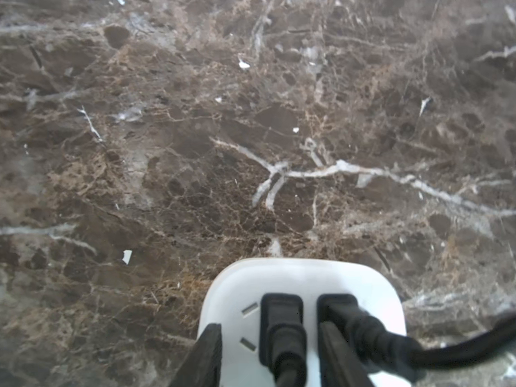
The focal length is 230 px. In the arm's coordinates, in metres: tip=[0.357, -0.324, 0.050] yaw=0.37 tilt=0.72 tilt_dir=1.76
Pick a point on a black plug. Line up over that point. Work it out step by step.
Black plug: at (282, 341)
Where the gripper would land: (269, 336)
Error right in the image ~ 0.002 m
Error up in the image ~ 0.002 m
Image right, in the arm's axes = (cos(yaw), sin(yaw)) = (cos(0.37), sin(0.37)) = (0.932, 0.362)
Image up, in the arm's axes = (-sin(yaw), cos(yaw)) = (-0.362, 0.932)
Move = error right * image right + error up * image up = 0.002 * (0.932, 0.362) + 0.002 * (-0.362, 0.932) = (0.001, 0.003) m
Goal = tip + move = (0.357, -0.324) + (0.001, 0.003) = (0.358, -0.321) m
Length of the move = sqrt(0.001**2 + 0.003**2) = 0.003 m
Lined up already (within 0.02 m)? 0.003 < 0.02, so yes
